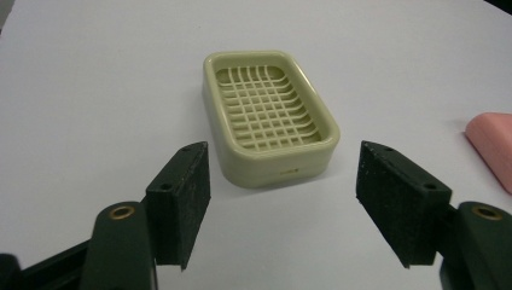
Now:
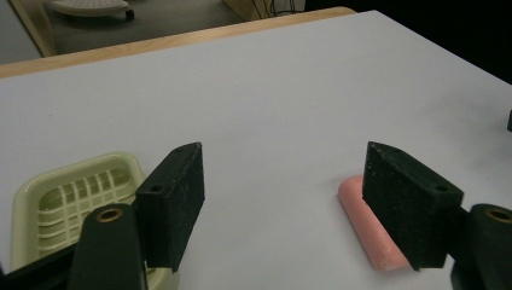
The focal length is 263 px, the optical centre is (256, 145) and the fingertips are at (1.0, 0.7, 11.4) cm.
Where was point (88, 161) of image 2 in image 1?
[254, 52]
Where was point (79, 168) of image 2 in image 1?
[245, 56]
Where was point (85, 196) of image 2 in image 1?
[247, 80]
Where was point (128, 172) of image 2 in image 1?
[285, 69]
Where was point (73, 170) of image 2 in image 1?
[240, 57]
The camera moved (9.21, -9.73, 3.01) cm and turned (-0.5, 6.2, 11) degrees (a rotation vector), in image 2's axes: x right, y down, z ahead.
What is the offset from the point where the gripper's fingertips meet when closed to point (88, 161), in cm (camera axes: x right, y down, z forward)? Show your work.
In image 1: (254, 52)
Lens distortion: small
With the camera's turn undone = (254, 52) rotated by (0.5, -6.2, -11) degrees = (207, 53)
Shift in x = 207 - 88 = 119 px
Pixels from centre = 207 - 256 = -49 px
Depth = (focal length × move right - pixels from centre × move ahead) / shift = (263 × 9.21 - (-49) × 3.01) / 119 = (2422.23 - (-147.49)) / 119 = 2569.72 / 119 = 21.6 cm
Right of the camera = (x - centre x) × depth / focal length = (88 - 256) × 21.6 / 263 = -13.8 cm
Down from the camera = (y - centre y) × depth / focal length = (161 - 145) × 21.6 / 263 = 1.3 cm
From the fingertips = (right, down, depth) - fingertips = (-13.8, 1.3, 21.6) - (1.0, 0.7, 11.4) = (-14.8, 0.6, 10.2) cm
Between the fingers? no
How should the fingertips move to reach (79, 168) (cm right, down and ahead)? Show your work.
In image 1: (245, 56)
Lens distortion: small
With the camera's turn undone = (245, 56) rotated by (0.5, -6.2, -11) degrees = (199, 59)
Shift in x = 199 - 79 = 120 px
Pixels from centre = 199 - 256 = -57 px
Depth = (focal length × move right - pixels from centre × move ahead) / shift = (263 × 9.21 - (-57) × 3.01) / 120 = (2422.23 - (-171.57)) / 120 = 2593.8 / 120 = 21.6 cm
Right of the camera ≈ -14.7 cm
Down from the camera ≈ 1.9 cm
From the fingertips = (right, down, depth) - fingertips = (-14.7, 1.9, 21.6) - (1.0, 0.7, 11.4) = (-15.7, 1.2, 10.2) cm
Between the fingers? no
